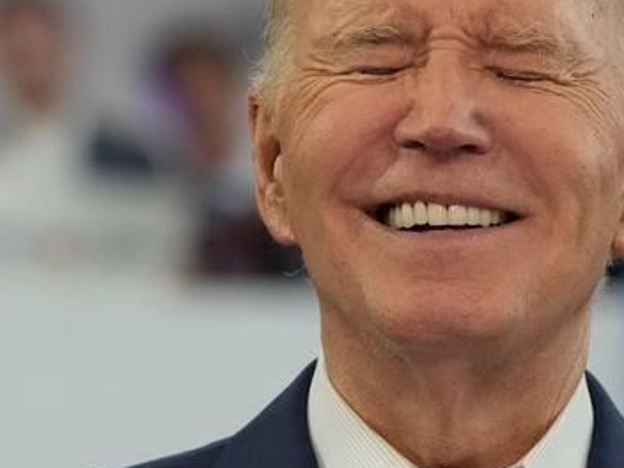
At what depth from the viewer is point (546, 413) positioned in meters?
4.35

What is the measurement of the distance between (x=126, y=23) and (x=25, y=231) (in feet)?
24.3

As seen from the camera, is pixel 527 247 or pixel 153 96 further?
pixel 153 96

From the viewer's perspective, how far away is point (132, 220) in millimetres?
12706

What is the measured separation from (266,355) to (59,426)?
47 centimetres

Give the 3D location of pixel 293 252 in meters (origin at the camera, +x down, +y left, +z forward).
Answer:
(0.04, 0.04, 11.79)

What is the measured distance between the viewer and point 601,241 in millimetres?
4202

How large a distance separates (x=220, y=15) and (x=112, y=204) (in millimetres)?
7423

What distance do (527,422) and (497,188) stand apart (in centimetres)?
38

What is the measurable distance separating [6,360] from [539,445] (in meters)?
6.59

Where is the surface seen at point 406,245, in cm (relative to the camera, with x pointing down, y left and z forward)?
(1, -7, 401)

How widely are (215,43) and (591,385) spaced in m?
10.3

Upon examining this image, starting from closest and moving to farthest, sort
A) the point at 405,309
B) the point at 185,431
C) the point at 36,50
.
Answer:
1. the point at 405,309
2. the point at 185,431
3. the point at 36,50

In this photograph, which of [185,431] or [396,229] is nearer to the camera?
[396,229]

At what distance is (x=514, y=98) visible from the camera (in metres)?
4.06

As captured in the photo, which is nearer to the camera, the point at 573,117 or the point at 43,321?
the point at 573,117

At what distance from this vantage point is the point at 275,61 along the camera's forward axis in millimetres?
4336

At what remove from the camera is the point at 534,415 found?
434 cm

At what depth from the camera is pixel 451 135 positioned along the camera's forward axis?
3.95m

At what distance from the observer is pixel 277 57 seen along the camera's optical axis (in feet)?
14.2

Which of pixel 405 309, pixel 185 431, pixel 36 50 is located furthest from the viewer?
pixel 36 50

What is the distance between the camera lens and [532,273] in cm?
406

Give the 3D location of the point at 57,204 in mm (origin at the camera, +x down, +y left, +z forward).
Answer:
(-73, 635, 12790)
